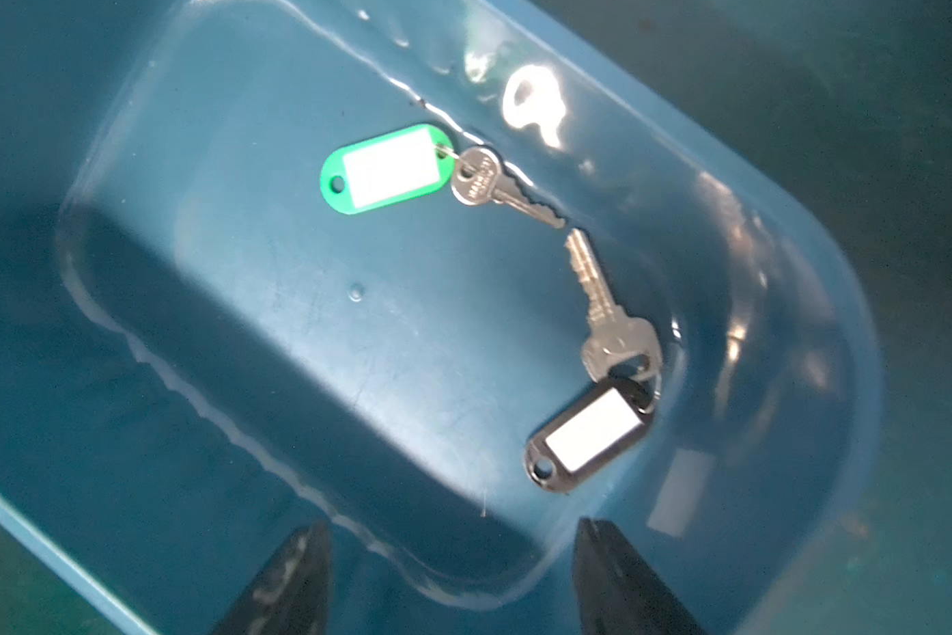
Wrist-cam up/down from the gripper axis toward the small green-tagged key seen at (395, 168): Up.
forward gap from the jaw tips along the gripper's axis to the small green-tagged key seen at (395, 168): 0.103 metres.
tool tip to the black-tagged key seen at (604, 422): 0.081 metres.
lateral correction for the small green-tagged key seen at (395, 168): Left.
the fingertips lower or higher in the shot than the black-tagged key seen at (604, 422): Lower.
